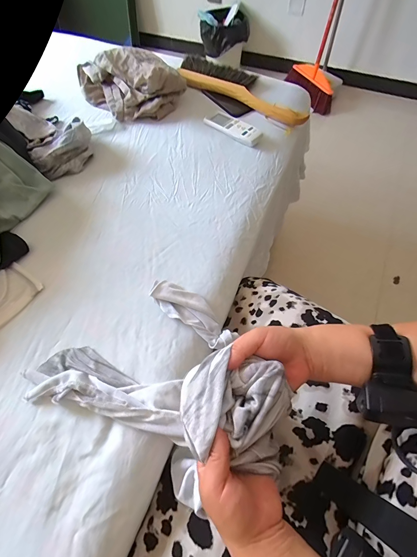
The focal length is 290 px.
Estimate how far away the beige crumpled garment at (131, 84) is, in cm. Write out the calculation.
Edge pixels: (78, 82), (186, 83)
Physical span parallel to the image plane: about 28.1 cm
Span in pixels = sqrt((186 - 78)^2 + (83 - 82)^2) = 108 px
Depth = focal length * physical span / span in pixels = 290 * 28.1 / 108 = 75.5 cm
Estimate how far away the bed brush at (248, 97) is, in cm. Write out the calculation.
Edge pixels: (177, 70), (306, 122)
Physical span parallel to the image plane: about 38.0 cm
Span in pixels = sqrt((306 - 177)^2 + (122 - 70)^2) = 139 px
Depth = focal length * physical span / span in pixels = 290 * 38.0 / 139 = 79.3 cm
